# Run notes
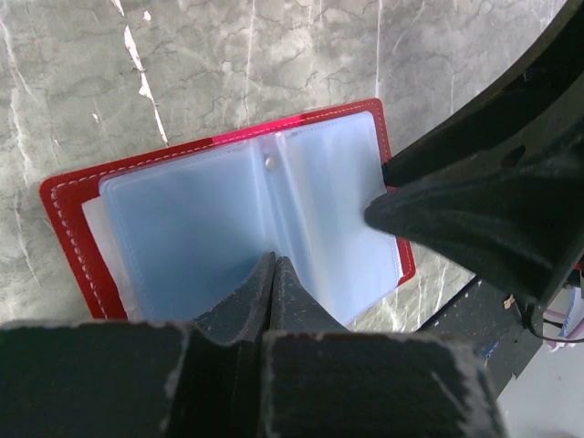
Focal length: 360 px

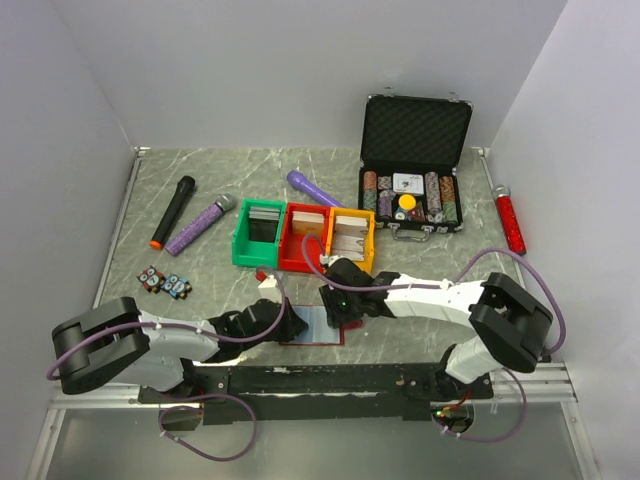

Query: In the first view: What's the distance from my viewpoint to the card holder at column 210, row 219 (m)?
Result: Approx. 0.13 m
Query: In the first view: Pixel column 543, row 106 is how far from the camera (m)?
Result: Approx. 0.13 m
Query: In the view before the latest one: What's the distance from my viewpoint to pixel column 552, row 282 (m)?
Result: Approx. 0.13 m
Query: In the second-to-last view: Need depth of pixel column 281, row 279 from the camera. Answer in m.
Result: Approx. 0.11 m
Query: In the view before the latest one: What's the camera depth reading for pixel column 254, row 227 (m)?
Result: Approx. 0.15 m
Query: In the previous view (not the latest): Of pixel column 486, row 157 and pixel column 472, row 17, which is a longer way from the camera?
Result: Pixel column 472, row 17
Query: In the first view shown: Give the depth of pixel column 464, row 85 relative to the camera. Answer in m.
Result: Approx. 0.24 m
